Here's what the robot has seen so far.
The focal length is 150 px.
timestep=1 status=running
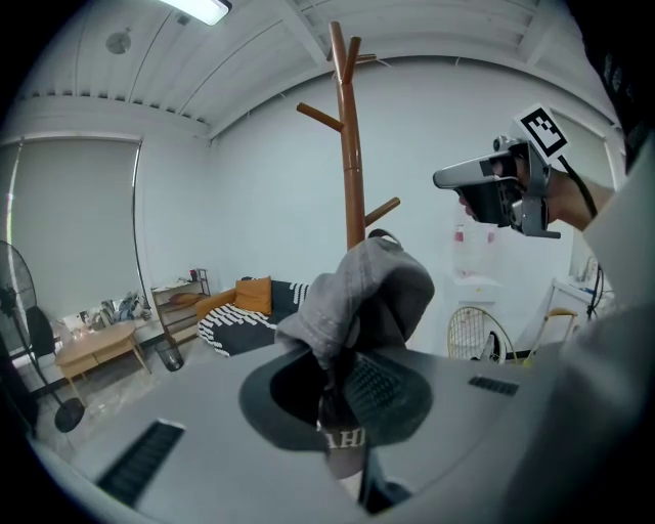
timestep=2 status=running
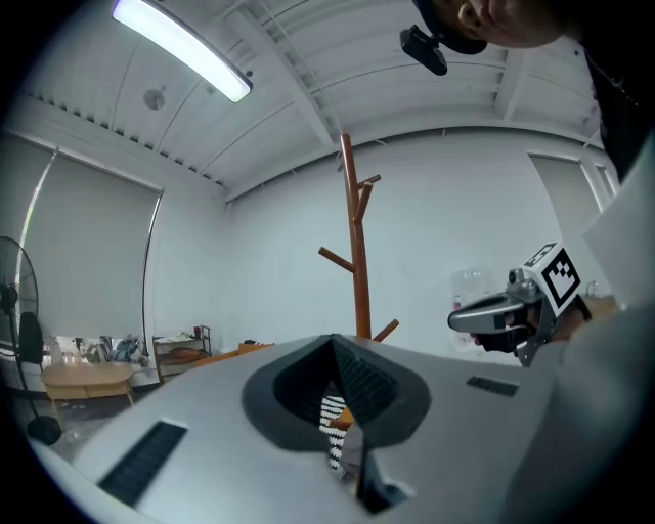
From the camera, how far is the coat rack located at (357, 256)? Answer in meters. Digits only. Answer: 0.34
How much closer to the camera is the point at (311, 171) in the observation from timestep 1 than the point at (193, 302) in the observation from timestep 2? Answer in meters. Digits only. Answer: 0.34
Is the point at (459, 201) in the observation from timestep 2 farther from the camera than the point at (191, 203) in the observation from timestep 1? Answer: No
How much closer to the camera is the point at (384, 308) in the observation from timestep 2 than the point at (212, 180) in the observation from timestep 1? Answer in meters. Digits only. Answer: 0.61
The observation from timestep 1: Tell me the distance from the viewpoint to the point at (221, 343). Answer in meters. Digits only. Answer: 1.04
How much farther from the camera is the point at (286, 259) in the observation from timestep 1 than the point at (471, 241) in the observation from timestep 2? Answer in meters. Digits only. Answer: 0.54
